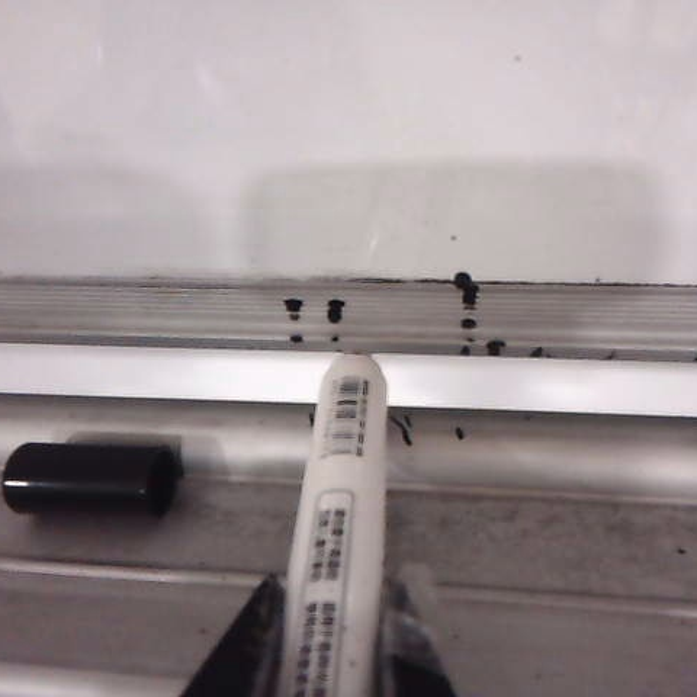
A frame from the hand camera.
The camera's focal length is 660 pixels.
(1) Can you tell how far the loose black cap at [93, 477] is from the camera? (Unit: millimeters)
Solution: About 138 millimeters
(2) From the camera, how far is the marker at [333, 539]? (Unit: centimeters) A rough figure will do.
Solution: About 10 centimeters
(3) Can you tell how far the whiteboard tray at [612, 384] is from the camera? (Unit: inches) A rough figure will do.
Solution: About 6 inches
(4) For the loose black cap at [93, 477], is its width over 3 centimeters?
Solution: No
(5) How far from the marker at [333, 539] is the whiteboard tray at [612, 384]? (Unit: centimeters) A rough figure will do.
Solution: About 7 centimeters
